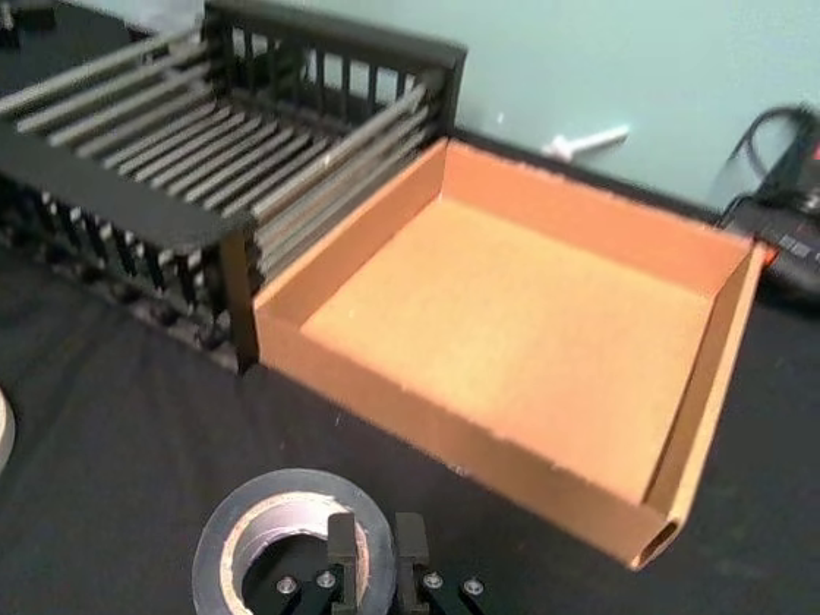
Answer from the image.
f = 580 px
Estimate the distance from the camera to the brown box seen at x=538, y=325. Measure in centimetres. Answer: It's 32.2 cm away.
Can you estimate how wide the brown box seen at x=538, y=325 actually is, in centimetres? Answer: About 20.3 cm.
